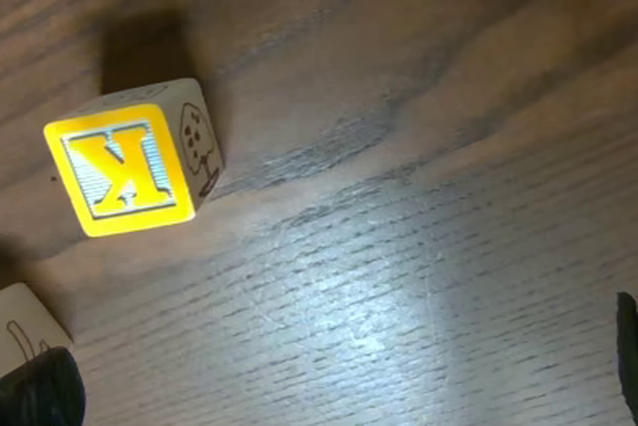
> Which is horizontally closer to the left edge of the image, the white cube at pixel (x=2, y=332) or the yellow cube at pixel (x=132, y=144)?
the white cube
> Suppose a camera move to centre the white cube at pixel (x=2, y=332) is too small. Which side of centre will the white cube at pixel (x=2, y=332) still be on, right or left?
left
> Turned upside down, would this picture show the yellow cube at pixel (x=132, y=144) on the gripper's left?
no
